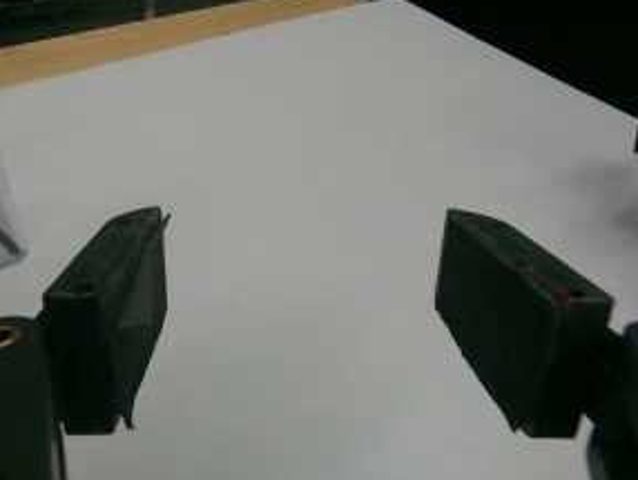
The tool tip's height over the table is 13 centimeters.
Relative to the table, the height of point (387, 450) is 0 centimeters.
